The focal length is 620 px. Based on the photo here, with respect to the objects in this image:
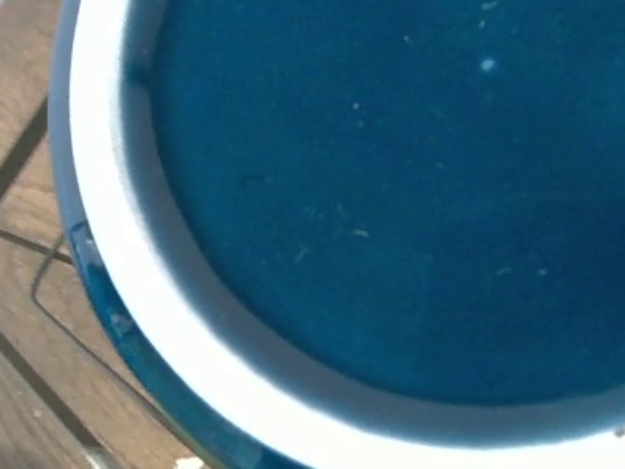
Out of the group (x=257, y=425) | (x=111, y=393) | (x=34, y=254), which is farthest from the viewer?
(x=34, y=254)

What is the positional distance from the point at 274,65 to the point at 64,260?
1.261 ft

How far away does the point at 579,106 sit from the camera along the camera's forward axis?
0.178ft

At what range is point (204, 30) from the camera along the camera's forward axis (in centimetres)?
6.2

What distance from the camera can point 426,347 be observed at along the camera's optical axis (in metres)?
0.053

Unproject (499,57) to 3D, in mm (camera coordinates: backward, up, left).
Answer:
(-57, 16, -17)

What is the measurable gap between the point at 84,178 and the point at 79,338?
0.343m

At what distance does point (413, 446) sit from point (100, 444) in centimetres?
32.1

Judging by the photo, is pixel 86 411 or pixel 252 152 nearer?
pixel 252 152

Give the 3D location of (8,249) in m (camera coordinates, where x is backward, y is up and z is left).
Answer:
(-0.446, -0.011, 0.219)

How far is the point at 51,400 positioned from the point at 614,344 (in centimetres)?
37.1

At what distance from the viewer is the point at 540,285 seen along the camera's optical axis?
0.053 metres

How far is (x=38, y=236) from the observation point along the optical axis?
0.434 metres

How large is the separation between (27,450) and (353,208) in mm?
364

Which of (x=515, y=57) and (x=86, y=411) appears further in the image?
(x=86, y=411)

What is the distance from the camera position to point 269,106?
6.1cm

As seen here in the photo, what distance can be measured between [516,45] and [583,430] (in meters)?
0.034

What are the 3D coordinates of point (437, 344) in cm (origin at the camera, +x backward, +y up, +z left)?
(-5.3, -1.0, -1.1)

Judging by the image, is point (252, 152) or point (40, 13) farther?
point (40, 13)

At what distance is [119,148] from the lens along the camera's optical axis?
0.058 m

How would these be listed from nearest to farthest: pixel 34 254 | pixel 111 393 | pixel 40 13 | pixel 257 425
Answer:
pixel 257 425 → pixel 111 393 → pixel 34 254 → pixel 40 13

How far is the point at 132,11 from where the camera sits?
0.061 meters

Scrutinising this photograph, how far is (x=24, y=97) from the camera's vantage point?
20.63 inches
